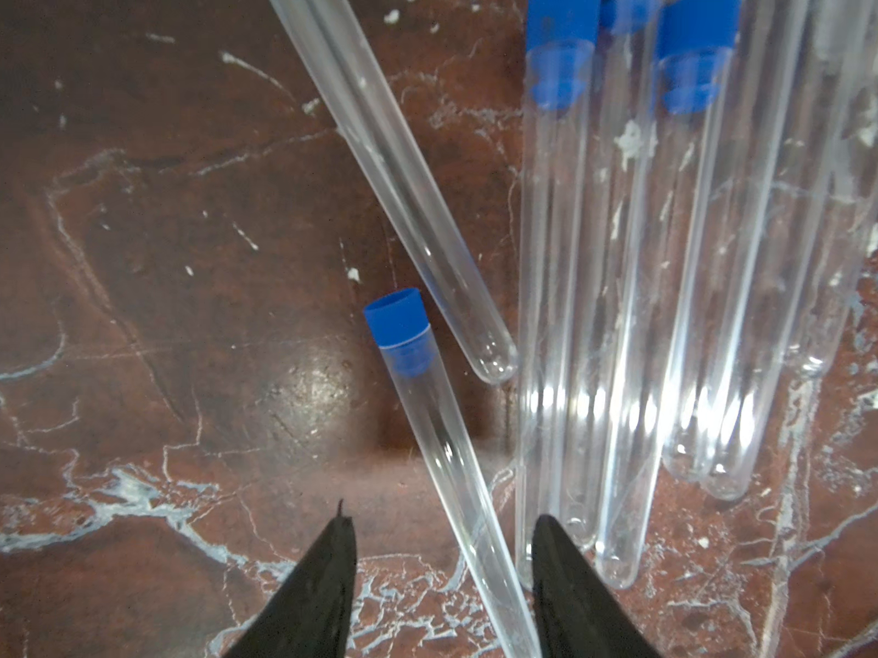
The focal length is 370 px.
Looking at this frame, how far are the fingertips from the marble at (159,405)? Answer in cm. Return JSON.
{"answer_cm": 9.1}
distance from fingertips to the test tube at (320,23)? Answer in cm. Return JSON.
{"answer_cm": 12.1}
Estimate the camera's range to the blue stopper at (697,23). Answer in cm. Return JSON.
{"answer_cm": 8.1}
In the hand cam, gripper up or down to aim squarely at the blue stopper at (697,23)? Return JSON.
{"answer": "up"}
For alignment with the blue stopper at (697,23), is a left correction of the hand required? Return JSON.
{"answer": false}
